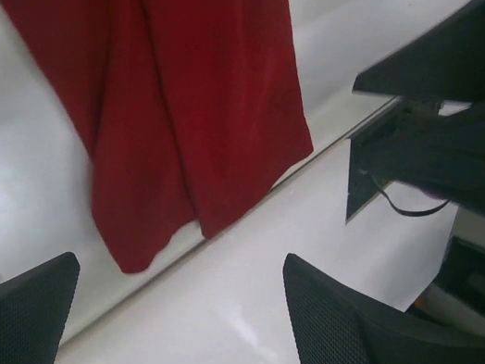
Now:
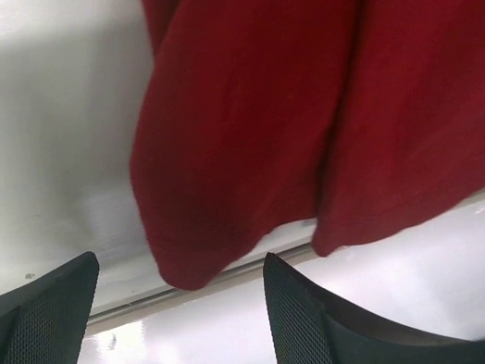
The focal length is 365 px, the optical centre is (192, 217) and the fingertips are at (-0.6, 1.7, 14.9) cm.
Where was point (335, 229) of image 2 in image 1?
[209, 220]
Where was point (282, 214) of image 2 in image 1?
[177, 220]
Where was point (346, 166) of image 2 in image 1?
[197, 185]
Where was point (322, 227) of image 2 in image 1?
[202, 222]
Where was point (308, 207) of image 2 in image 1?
[190, 213]
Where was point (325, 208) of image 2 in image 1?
[198, 210]
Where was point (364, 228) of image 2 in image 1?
[225, 217]
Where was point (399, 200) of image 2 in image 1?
[234, 195]
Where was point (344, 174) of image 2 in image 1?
[198, 189]
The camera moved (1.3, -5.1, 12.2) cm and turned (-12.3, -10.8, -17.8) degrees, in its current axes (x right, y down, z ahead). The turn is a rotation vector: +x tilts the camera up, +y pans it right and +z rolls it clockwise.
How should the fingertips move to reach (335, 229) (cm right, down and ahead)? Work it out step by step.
In image 1: (209, 220)
Lens distortion: small
With the camera's turn undone = (209, 220) rotated by (12.3, 10.8, 17.8) degrees = (290, 157)
Shift in y = 157 - 229 = -72 px
Pixels from centre = 157 - 217 = -60 px
Depth = (focal length * move down - pixels from centre * move ahead) / shift = (365 * (-5.1) - (-60) * 12.2) / (-72) = (-1861.5 - (-732)) / (-72) = -1129.5 / (-72) = 15.7 cm
Right of the camera = (x - centre x) * depth / focal length = (335 - 192) * 15.7 / 365 = 6.2 cm
Down from the camera = (y - centre y) * depth / focal length = (229 - 217) * 15.7 / 365 = 0.5 cm
From the fingertips = (right, down, depth) - fingertips = (6.2, 0.5, 15.7) - (-0.6, 1.7, 14.9) = (6.8, -1.2, 0.8) cm
Between the fingers? no
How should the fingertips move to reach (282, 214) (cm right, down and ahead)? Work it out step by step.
In image 1: (177, 220)
Lens distortion: small
With the camera's turn undone = (177, 220) rotated by (12.3, 10.8, 17.8) degrees = (258, 147)
Shift in y = 147 - 214 = -67 px
Pixels from centre = 147 - 217 = -70 px
Depth = (focal length * move down - pixels from centre * move ahead) / shift = (365 * (-5.1) - (-70) * 12.2) / (-67) = (-1861.5 - (-854)) / (-67) = -1007.5 / (-67) = 15.0 cm
Right of the camera = (x - centre x) * depth / focal length = (282 - 192) * 15.0 / 365 = 3.7 cm
Down from the camera = (y - centre y) * depth / focal length = (214 - 217) * 15.0 / 365 = -0.1 cm
From the fingertips = (right, down, depth) - fingertips = (3.7, -0.1, 15.0) - (-0.6, 1.7, 14.9) = (4.3, -1.8, 0.1) cm
Between the fingers? no
